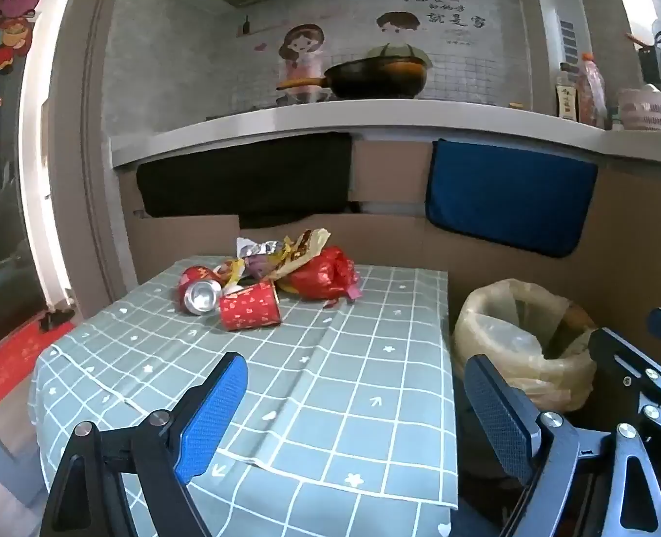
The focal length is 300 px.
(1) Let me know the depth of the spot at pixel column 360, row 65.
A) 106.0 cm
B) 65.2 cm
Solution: B
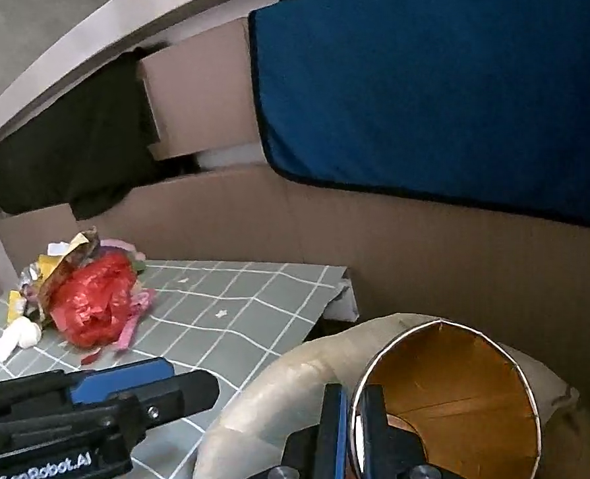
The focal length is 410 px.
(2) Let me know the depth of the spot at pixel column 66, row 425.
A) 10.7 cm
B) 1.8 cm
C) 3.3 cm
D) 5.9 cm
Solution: A
